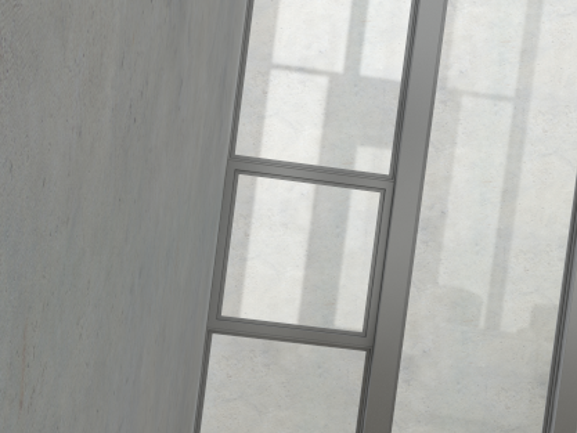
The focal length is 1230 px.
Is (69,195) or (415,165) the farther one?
(415,165)

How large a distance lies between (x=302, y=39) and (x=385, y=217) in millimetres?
935

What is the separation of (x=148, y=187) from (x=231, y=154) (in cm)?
344

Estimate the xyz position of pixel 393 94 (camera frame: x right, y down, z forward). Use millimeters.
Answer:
(506, -584, 5879)

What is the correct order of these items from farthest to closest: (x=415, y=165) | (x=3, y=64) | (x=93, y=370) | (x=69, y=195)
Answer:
(x=415, y=165)
(x=93, y=370)
(x=69, y=195)
(x=3, y=64)

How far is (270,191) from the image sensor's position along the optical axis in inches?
232

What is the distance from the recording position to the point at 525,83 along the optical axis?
5.88 meters

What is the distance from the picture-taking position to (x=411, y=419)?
19.4 feet

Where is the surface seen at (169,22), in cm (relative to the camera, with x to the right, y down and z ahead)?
(-23, -38, 245)

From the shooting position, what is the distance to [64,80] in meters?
1.40

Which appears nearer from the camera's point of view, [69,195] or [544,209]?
[69,195]

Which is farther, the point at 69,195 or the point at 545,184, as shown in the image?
the point at 545,184

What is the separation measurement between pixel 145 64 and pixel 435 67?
3764mm

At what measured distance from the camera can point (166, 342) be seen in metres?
3.44

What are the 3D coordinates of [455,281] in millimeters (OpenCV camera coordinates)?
(813, 316, 5909)

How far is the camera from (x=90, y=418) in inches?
78.5

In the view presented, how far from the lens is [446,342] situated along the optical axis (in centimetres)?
592

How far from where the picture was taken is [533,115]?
589 centimetres

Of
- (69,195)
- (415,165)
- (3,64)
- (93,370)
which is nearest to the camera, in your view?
(3,64)

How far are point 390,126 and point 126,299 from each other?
3718mm

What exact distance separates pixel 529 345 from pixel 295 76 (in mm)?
1726

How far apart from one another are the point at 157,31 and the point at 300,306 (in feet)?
12.3

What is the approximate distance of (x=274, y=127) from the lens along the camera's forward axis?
5.88 m
